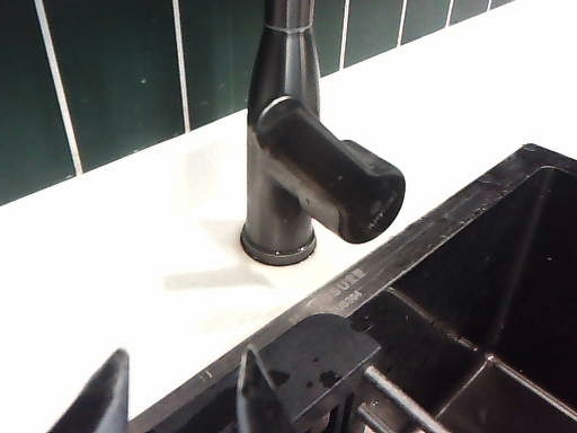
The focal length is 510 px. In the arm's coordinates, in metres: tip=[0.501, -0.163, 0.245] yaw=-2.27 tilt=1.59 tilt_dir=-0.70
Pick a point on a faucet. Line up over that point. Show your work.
Faucet: at (287, 117)
Where the gripper would land: below the picture
Error right in the picture ≈ 0.031 m
Error up in the picture ≈ 0.171 m
Picture right, in the arm's axes = (cos(yaw), sin(yaw)) = (cos(-2.27), sin(-2.27)) = (-0.644, -0.765)
Picture up, in the arm's axes = (-sin(yaw), cos(yaw)) = (0.765, -0.644)
Move = error right × picture right + error up × picture up = 0.031 × (-0.644, -0.765) + 0.171 × (0.765, -0.644) = (0.111, -0.134) m
Target = tip + move = (0.501, -0.163) + (0.111, -0.134) = (0.612, -0.297) m
Distance to move = √(0.111² + (-0.134)²) = 0.174 m
Lined up before moving (within 0.02 m)? 0.174 ≥ 0.02, so no
